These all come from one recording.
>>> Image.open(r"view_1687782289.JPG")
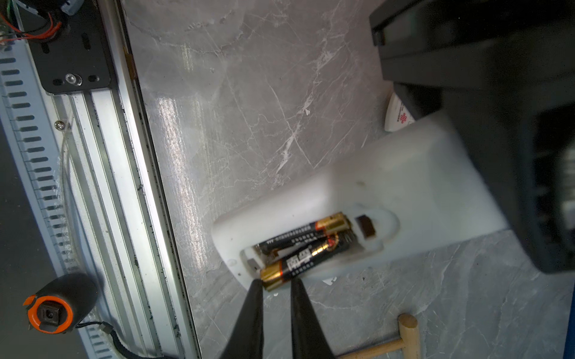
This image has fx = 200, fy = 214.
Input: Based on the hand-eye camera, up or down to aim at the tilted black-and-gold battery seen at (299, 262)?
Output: up
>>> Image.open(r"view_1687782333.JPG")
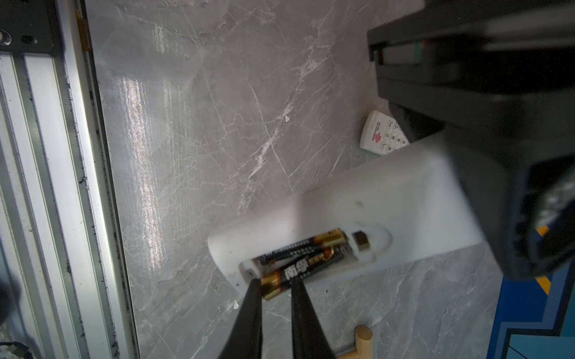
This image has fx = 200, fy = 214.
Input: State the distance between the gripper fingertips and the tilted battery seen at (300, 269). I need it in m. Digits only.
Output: 0.013
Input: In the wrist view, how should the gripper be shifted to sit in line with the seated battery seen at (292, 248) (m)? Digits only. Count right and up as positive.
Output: (0.006, 0.018)
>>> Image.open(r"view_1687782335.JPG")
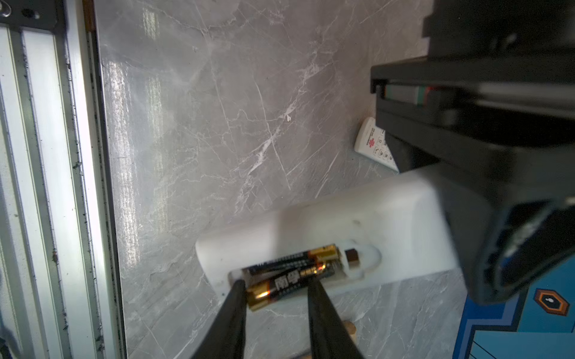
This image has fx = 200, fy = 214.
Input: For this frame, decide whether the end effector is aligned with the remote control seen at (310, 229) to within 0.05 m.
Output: Yes
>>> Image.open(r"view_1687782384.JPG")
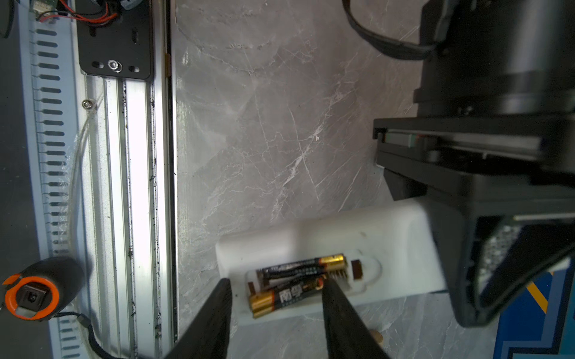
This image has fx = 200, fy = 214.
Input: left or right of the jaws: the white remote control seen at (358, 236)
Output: right
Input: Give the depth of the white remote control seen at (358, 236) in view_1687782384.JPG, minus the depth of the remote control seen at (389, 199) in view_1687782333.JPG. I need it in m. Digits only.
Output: 0.024
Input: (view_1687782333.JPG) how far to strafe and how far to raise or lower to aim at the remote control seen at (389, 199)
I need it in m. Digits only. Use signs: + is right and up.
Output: (0.041, 0.046)
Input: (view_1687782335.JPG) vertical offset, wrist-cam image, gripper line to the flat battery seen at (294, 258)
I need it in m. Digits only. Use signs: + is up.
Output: 0.015
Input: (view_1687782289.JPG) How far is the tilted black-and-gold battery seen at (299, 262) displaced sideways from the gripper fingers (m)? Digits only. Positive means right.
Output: 0.009
